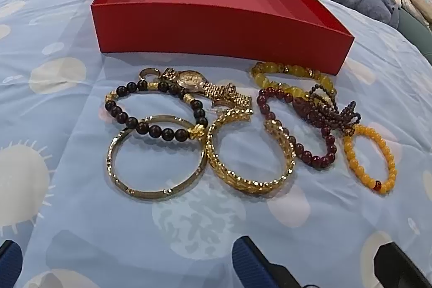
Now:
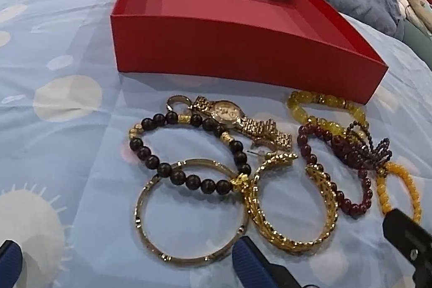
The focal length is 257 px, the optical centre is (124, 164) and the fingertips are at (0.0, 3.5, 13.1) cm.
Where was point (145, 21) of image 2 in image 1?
[124, 8]
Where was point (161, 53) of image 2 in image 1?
[136, 35]
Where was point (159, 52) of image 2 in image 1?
[134, 34]
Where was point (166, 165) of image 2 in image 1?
[132, 118]
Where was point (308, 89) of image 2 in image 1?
[274, 61]
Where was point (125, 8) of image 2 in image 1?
out of view
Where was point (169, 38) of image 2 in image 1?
[142, 21]
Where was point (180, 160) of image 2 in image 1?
[147, 116]
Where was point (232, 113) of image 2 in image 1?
[196, 80]
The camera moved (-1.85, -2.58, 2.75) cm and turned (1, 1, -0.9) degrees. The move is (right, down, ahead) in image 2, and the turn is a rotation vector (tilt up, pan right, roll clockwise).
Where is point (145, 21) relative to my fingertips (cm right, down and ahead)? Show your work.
Same point in image 1: (124, 8)
Lens distortion: too large to triangulate
Depth ≈ 14.9 cm
Right of the camera ≈ 1.4 cm
Down from the camera ≈ -9.3 cm
Offset = (right, down, depth) - fingertips = (1.4, -9.3, 14.9) - (0.0, 3.5, 13.1) = (1.4, -12.8, 1.8) cm
Between the fingers? no
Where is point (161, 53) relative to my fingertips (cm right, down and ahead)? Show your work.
Same point in image 1: (136, 35)
Lens distortion: large, but it mostly cancels out here
With the camera's turn undone = (136, 35) rotated by (-1, -1, 0.9) degrees = (133, 41)
Shift in x = 133 - 161 = -28 px
Pixels from centre = 133 - 124 = 9 px
Depth = (focal length * move right - pixels from centre * move ahead) / shift = (257 * (-1.85) - 9 * 2.75) / (-28) = (-475.45 - 24.75) / (-28) = -500.2 / (-28) = 17.9 cm
Right of the camera ≈ 2.8 cm
Down from the camera ≈ -8.3 cm
Offset = (right, down, depth) - fingertips = (2.8, -8.3, 17.9) - (0.0, 3.5, 13.1) = (2.8, -11.8, 4.8) cm
Between the fingers? no
